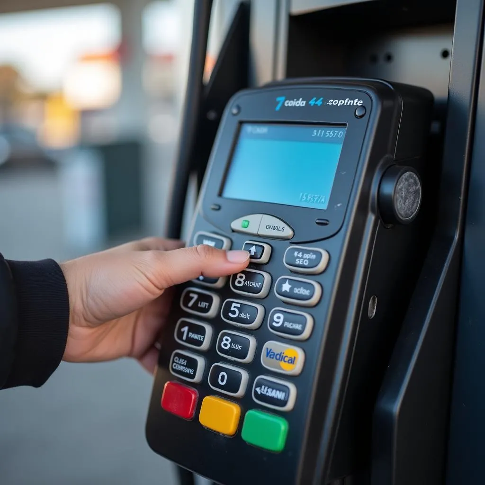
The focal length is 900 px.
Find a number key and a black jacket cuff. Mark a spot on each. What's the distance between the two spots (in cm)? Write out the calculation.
Number key: at (242, 313), depth ≈ 48.0 cm
Black jacket cuff: at (39, 321), depth ≈ 52.3 cm
Offset across the image ≈ 11.9 cm
Depth offset = 52.3 - 48.0 = 4.3 cm
Total distance = √(offset across the image² + depth offset²) = √(11.9² + 4.3²) = 12.7 cm
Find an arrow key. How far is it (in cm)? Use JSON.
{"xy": [258, 251], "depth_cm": 48.3}
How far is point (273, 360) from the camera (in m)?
0.460
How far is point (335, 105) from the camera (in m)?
0.479
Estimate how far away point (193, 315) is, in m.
0.508
